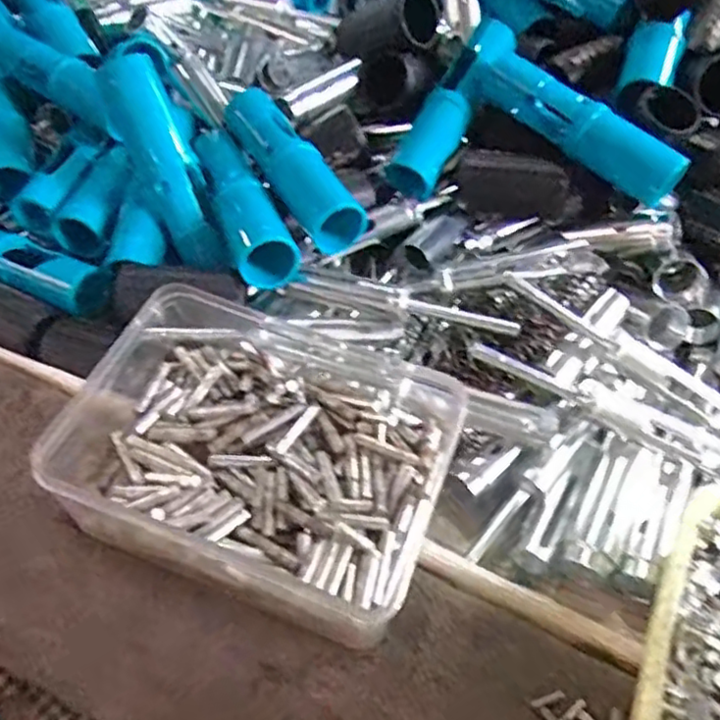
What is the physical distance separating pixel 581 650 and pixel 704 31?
37.8cm

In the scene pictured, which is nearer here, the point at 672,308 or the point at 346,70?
the point at 672,308

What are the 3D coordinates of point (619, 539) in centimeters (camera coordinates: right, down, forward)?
(11.6, 8.0, 29.2)

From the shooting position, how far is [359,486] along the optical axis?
10.58 inches

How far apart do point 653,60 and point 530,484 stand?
26.3 centimetres

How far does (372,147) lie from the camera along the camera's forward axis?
41.3 centimetres

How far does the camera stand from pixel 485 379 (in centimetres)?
33.4

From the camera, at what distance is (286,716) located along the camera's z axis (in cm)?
24.6

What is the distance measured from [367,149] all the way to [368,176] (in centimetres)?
1.7

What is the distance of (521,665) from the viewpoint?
0.837ft

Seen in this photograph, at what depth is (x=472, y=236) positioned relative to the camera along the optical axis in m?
0.388

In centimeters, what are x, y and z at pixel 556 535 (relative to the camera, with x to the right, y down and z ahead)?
(8.9, 7.9, 29.6)

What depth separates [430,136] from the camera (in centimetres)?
37.7

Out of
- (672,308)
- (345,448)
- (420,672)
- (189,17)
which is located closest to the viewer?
(420,672)

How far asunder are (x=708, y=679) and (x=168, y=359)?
0.247 meters

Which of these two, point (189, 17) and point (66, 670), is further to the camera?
point (189, 17)

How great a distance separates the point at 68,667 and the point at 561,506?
0.223m

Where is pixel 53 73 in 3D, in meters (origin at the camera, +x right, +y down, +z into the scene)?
(-0.181, -0.170, 0.388)

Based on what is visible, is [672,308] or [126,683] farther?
[672,308]

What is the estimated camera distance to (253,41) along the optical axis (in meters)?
0.453

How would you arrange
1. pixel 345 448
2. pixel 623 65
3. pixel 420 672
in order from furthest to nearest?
pixel 623 65
pixel 345 448
pixel 420 672

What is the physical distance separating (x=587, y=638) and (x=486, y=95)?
0.941 ft

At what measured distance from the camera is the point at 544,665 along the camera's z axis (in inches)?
10.07
